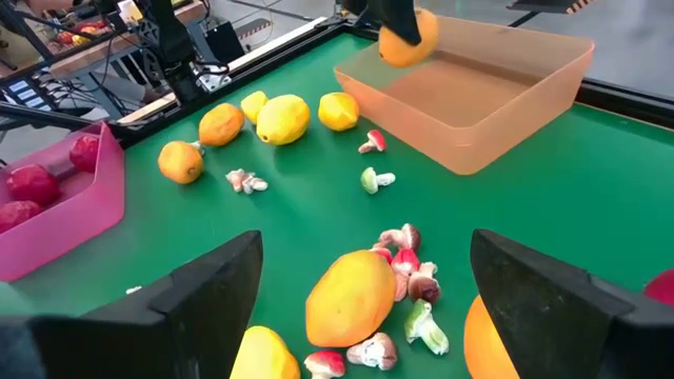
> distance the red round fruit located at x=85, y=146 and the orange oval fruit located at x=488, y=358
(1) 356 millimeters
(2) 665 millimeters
(2) 665 millimeters
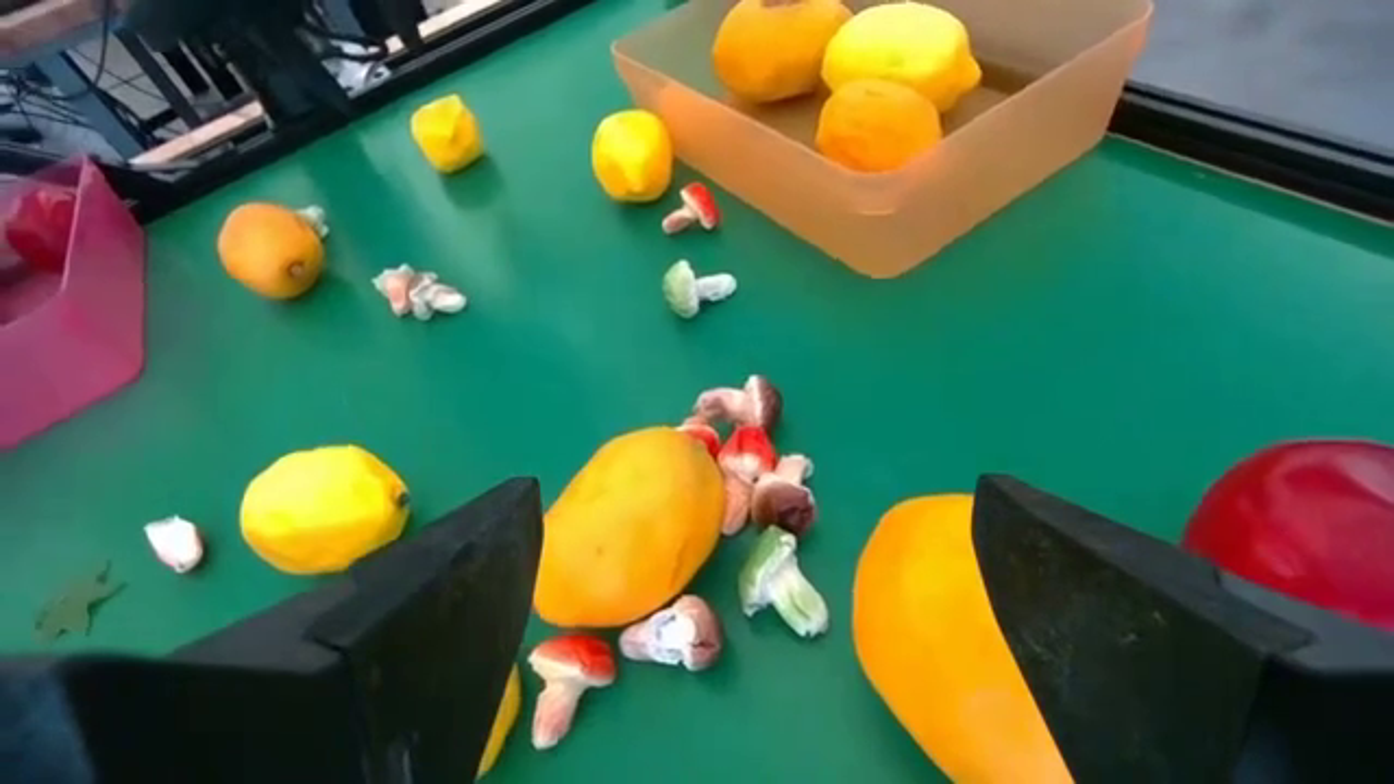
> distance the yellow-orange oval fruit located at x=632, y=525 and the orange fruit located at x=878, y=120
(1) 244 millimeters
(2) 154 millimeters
(1) 244 millimeters
